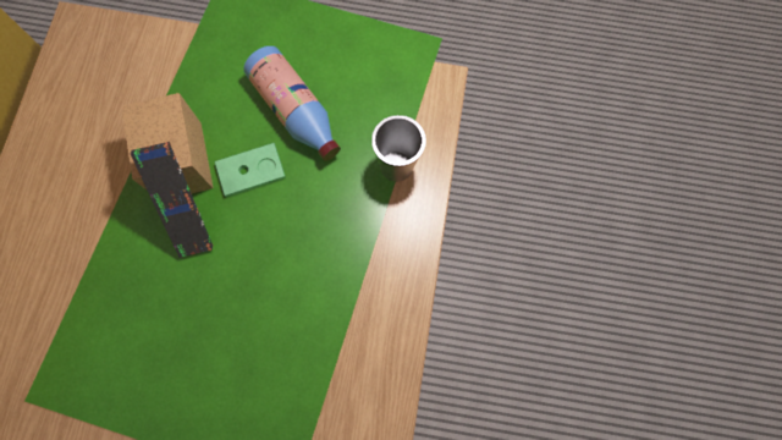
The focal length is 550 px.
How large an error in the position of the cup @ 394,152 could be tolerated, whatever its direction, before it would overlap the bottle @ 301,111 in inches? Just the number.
2
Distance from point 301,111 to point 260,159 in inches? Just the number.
4
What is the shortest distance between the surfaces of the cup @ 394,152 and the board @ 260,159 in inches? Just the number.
5
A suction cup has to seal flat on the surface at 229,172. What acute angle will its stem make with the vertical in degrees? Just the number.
0
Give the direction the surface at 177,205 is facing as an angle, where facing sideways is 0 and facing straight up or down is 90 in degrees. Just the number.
42
